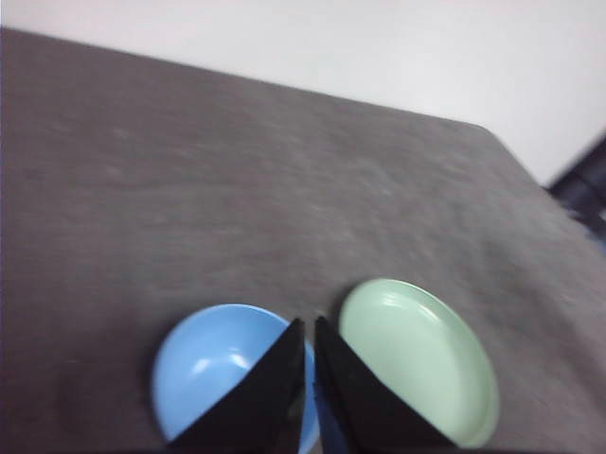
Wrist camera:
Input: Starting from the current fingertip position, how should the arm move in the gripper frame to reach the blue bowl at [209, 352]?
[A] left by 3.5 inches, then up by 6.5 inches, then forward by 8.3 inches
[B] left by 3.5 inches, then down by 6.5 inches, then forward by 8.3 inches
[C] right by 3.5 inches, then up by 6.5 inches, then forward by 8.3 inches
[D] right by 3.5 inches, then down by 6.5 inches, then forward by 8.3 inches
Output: B
